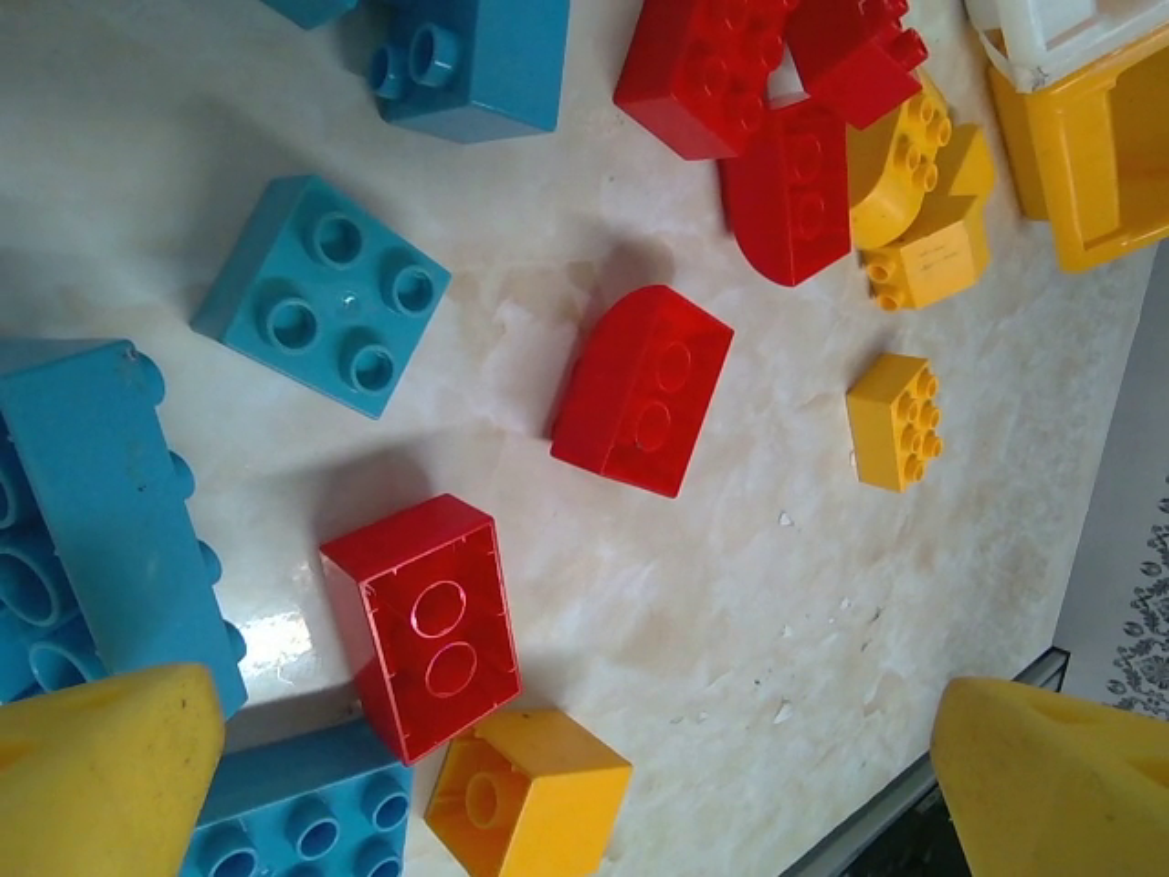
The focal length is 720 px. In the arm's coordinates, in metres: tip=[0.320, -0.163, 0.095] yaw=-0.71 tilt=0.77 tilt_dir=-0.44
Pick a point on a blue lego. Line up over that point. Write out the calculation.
Blue lego: pixel (322, 296)
Spot straight below the gripper: (350, 554)
Gap right in the picture ≈ -0.003 m
Gap up in the picture ≈ 0.049 m
Picture right, in the arm's axes = (cos(yaw), sin(yaw)) = (cos(-0.71), sin(-0.71)) = (0.758, -0.652)
Picture up, in the arm's axes = (-sin(yaw), cos(yaw)) = (0.652, 0.758)
Move = gap right · picture right + gap up · picture up = -0.003 · (0.758, -0.652) + 0.049 · (0.652, 0.758) = (0.030, 0.039) m
New position = tip + move = (0.320, -0.163) + (0.030, 0.039) = (0.350, -0.124) m
Distance to move = √(0.030² + 0.039²) = 0.049 m
Lined up before the move (within 0.02 m)? 0.049 ≥ 0.02, so no
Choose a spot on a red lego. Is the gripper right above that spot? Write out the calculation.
Red lego: pixel (411, 580)
Spot straight below the gripper: (350, 554)
Gap right in the picture ≈ 0.011 m
Gap up in the picture ≈ -0.008 m
Picture right, in the arm's axes = (cos(yaw), sin(yaw)) = (cos(-0.71), sin(-0.71)) = (0.758, -0.652)
Picture up, in the arm's axes = (-sin(yaw), cos(yaw)) = (0.652, 0.758)
Move = gap right · picture right + gap up · picture up = 0.011 · (0.758, -0.652) + (-0.008) · (0.652, 0.758) = (0.003, -0.013) m
New position = tip + move = (0.320, -0.163) + (0.003, -0.013) = (0.323, -0.176) m
Distance to move = √(0.003² + (-0.013)²) = 0.013 m
Lined up (within 0.02 m)? 0.013 < 0.02, so yes
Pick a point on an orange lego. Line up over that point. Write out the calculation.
Orange lego: pixel (530, 790)
Spot straight below the gripper: (350, 554)
Gap right in the picture ≈ 0.033 m
Gap up in the picture ≈ -0.066 m
Picture right, in the arm's axes = (cos(yaw), sin(yaw)) = (cos(-0.71), sin(-0.71)) = (0.758, -0.652)
Picture up, in the arm's axes = (-sin(yaw), cos(yaw)) = (0.652, 0.758)
Move = gap right · picture right + gap up · picture up = 0.033 · (0.758, -0.652) + (-0.066) · (0.652, 0.758) = (-0.018, -0.072) m
New position = tip + move = (0.320, -0.163) + (-0.018, -0.072) = (0.302, -0.235) m
Distance to move = √((-0.018)² + (-0.072)²) = 0.074 m
Lined up before the move (within 0.02 m)? 0.074 ≥ 0.02, so no
